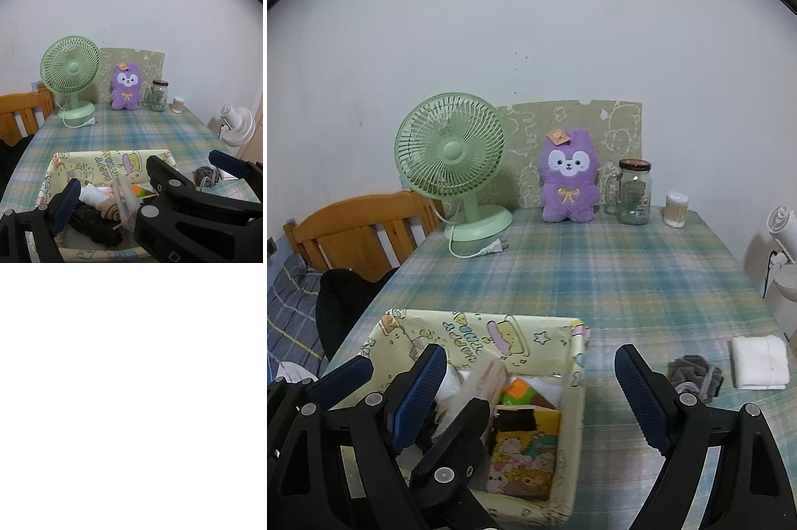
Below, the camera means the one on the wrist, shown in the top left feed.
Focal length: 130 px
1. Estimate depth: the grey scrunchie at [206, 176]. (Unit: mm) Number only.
263
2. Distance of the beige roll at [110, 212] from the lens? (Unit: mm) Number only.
155
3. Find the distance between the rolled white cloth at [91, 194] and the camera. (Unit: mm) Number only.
192
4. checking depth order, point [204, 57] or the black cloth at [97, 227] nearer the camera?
black cloth at [97, 227]
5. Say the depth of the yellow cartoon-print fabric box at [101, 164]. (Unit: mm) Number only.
209
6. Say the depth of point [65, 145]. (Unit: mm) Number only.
361
